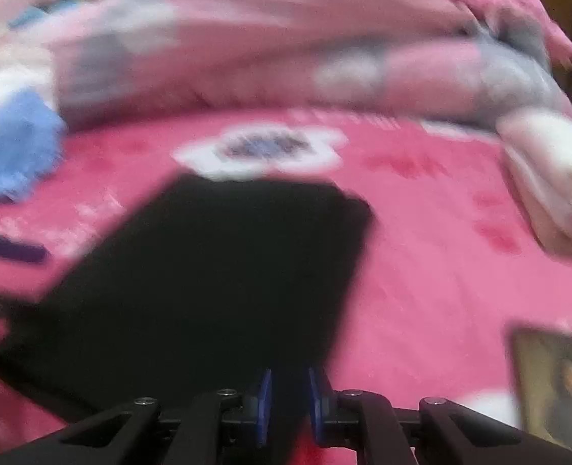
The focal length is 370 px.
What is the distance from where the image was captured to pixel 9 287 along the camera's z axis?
0.275 meters

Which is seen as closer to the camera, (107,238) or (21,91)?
(107,238)

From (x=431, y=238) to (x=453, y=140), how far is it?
37.1 cm

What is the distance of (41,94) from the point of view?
60.8cm

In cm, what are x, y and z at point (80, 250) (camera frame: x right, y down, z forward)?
(-19.6, 1.2, 32.3)

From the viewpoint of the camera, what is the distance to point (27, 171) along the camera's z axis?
1.587 ft

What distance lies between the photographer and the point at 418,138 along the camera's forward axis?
2.010 feet

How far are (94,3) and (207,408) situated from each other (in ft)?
3.024

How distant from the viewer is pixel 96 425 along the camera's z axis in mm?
65

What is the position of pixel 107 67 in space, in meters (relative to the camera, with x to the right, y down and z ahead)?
(-0.356, -0.346, 0.655)

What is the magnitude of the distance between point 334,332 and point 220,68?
0.661 m

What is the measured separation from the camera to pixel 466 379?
0.191 m

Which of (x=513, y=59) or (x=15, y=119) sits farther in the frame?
(x=513, y=59)

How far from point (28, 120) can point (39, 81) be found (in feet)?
0.423

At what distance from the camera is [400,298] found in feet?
0.835

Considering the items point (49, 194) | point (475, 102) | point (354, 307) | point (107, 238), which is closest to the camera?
point (354, 307)

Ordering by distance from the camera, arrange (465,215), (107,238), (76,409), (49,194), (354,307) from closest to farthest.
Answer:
1. (76,409)
2. (354,307)
3. (107,238)
4. (465,215)
5. (49,194)

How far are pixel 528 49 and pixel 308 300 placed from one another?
34.92 inches

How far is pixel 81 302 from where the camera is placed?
24.1 cm

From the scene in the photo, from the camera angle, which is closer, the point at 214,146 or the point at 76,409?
the point at 76,409

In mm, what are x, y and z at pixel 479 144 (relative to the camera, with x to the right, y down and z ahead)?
(350, -171, 617)

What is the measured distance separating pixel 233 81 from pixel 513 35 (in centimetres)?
67.0

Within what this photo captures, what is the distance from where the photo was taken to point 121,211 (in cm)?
39.4
